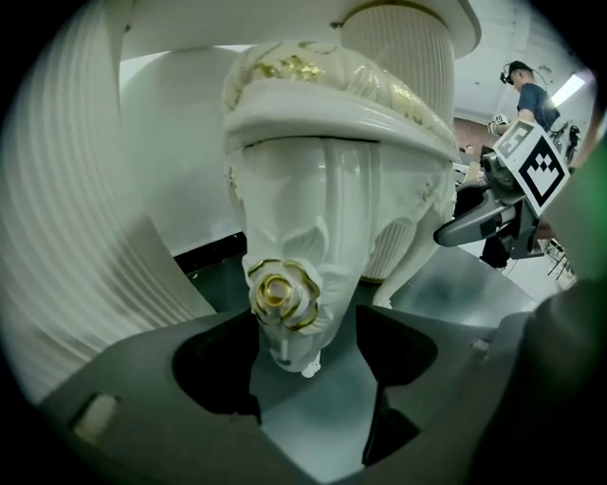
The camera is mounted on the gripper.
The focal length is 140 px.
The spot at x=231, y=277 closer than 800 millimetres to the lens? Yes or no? Yes.
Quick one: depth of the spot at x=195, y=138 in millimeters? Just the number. 304
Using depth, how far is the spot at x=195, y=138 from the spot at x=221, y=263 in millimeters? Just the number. 459
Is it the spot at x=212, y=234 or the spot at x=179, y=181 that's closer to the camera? spot at x=179, y=181
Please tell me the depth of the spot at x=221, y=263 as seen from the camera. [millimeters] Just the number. 536
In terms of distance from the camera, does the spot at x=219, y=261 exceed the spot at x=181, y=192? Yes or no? Yes.
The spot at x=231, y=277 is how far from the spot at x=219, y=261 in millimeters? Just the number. 110
